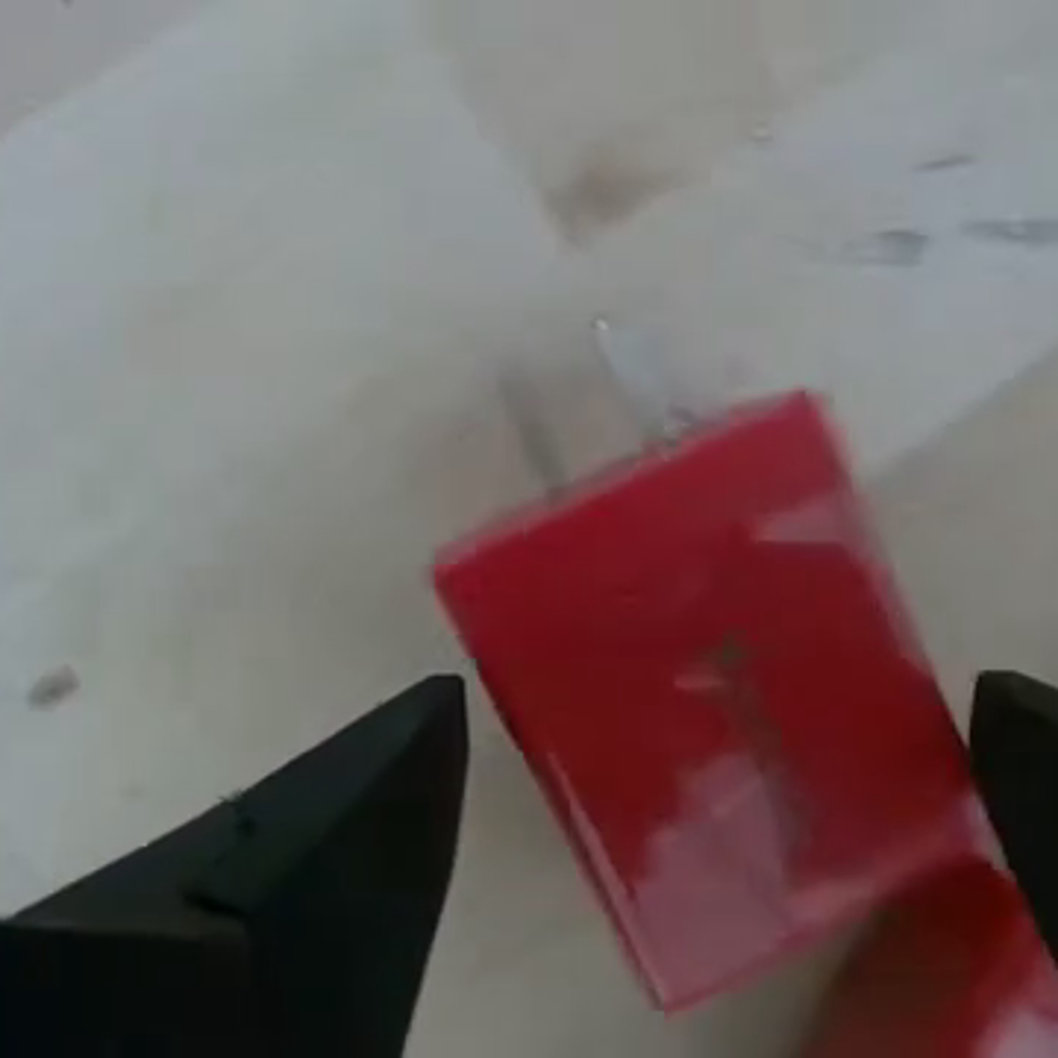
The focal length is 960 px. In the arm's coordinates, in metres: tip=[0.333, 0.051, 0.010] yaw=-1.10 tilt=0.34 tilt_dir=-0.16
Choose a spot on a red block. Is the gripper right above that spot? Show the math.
Red block: at (671, 603)
Where the gripper would land: (713, 704)
Error right in the image ≈ -0.007 m
Error up in the image ≈ 0.013 m
Image right, in the arm's axes = (cos(yaw), sin(yaw)) = (cos(-1.10), sin(-1.10)) = (0.454, -0.891)
Image up, in the arm's axes = (-sin(yaw), cos(yaw)) = (0.891, 0.454)
Move = error right × image right + error up × image up = -0.007 × (0.454, -0.891) + 0.013 × (0.891, 0.454) = (0.008, 0.012) m
Goal = tip + move = (0.333, 0.051) + (0.008, 0.012) = (0.341, 0.063) m
Distance to move = √(0.008² + 0.012²) = 0.014 m
Lined up (within 0.02 m)? 0.014 < 0.02, so yes
